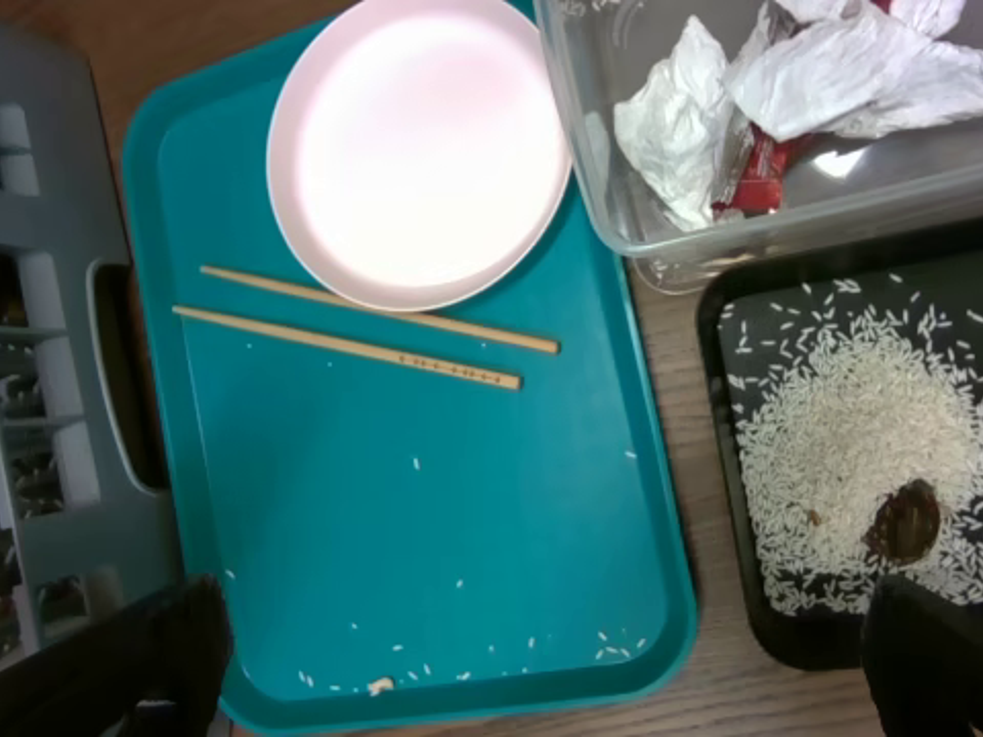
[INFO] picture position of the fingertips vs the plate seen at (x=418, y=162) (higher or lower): lower
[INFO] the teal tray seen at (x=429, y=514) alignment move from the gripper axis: 2.7 in left, 6.6 in down
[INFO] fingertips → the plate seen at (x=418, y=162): 13.5 in
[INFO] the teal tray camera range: 15.2 in
